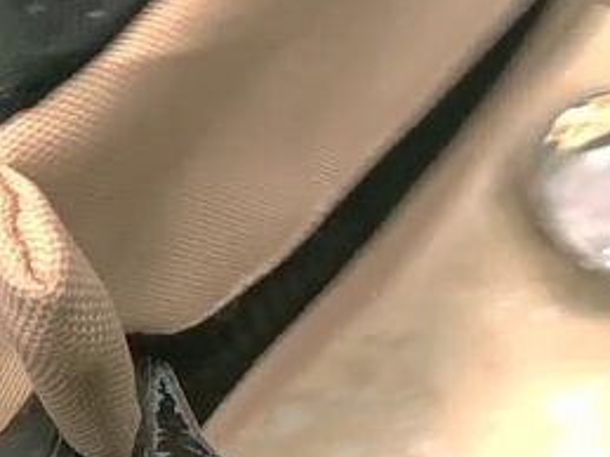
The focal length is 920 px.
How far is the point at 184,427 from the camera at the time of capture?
109 mm

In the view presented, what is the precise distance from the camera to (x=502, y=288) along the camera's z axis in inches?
19.73

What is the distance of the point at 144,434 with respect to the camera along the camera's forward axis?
0.11 m

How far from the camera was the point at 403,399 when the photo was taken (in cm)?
46.9

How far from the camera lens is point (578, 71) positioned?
1.867 ft

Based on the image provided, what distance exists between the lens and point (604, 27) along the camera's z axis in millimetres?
586

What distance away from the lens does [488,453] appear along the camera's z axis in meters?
0.46
